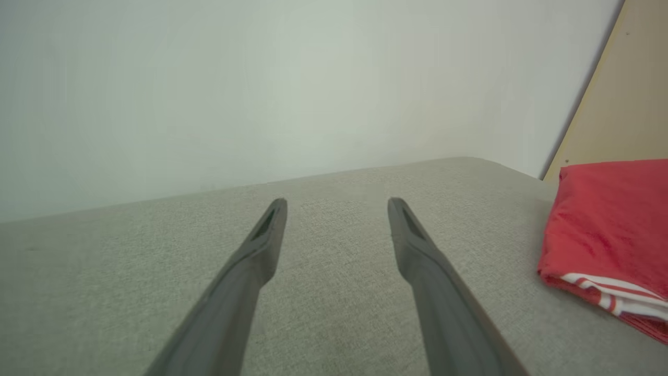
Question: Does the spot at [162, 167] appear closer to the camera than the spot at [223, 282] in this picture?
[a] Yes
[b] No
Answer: b

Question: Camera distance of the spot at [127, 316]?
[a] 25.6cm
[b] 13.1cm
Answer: b

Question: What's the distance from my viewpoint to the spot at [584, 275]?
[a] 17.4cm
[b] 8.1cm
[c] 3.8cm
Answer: a

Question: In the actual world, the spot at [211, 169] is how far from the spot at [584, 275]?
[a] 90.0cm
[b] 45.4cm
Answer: b

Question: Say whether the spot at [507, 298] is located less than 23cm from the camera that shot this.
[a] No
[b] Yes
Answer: b

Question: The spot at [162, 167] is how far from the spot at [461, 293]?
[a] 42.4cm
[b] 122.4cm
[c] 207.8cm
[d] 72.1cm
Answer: a

